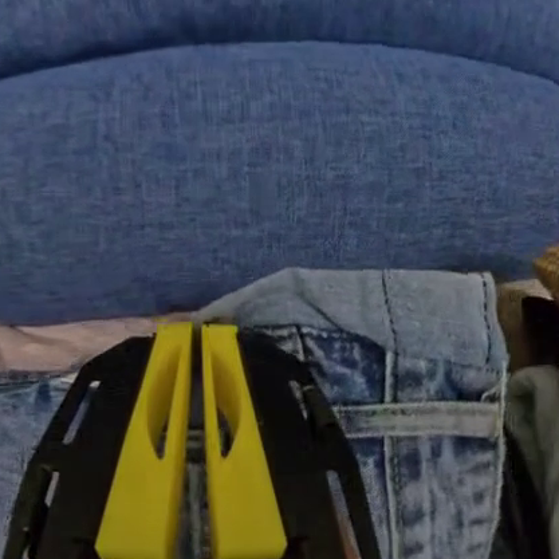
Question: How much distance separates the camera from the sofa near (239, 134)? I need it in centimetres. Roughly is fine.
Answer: 51

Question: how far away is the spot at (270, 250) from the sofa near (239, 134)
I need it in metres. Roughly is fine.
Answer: 0.17

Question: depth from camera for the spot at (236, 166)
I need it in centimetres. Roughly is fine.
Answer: 52

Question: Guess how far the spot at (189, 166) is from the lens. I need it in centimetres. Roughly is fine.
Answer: 50

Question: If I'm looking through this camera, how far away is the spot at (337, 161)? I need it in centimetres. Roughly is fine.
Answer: 54

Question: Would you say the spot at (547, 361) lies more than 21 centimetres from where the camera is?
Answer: yes

